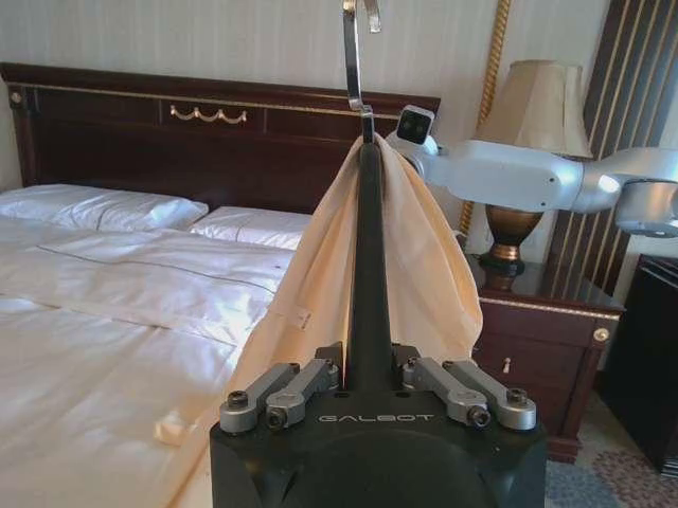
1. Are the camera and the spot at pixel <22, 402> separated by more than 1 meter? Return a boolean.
False
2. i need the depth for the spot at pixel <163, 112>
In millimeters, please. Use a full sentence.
In this image, the depth of the spot at pixel <163, 112> is roughly 1835 millimeters.
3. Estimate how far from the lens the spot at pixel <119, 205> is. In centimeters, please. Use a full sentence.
The spot at pixel <119, 205> lies at roughly 167.2 centimeters from the camera.
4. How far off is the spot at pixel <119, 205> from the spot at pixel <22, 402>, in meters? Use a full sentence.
Between the spot at pixel <22, 402> and the spot at pixel <119, 205>, the distance is 1.209 meters.
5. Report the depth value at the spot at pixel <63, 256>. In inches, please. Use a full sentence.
Seen from the camera, the spot at pixel <63, 256> lies at a depth of 41.5 inches.
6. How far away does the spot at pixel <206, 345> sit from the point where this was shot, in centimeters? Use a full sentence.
The distance from the camera to the spot at pixel <206, 345> is 81.5 centimeters.
